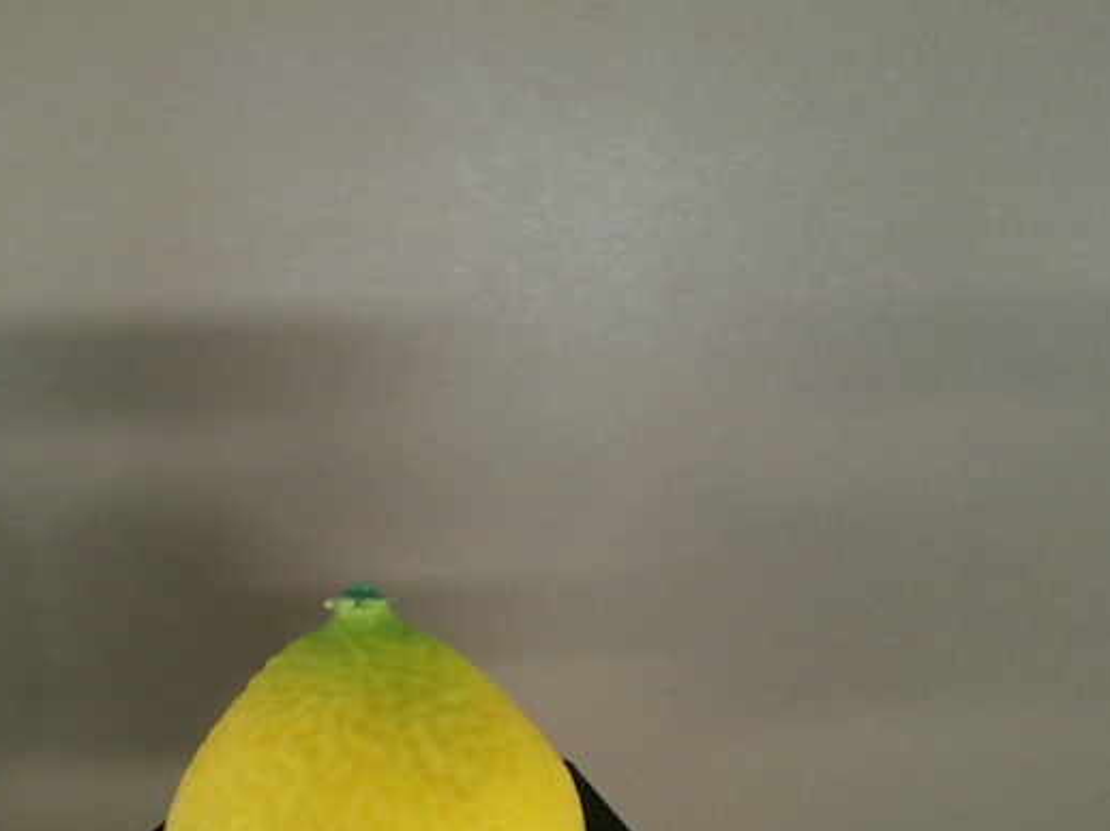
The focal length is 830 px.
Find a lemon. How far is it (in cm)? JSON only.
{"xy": [376, 821], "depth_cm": 9.2}
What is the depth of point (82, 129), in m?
0.232
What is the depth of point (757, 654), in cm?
28.6
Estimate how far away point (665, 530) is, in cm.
27.3
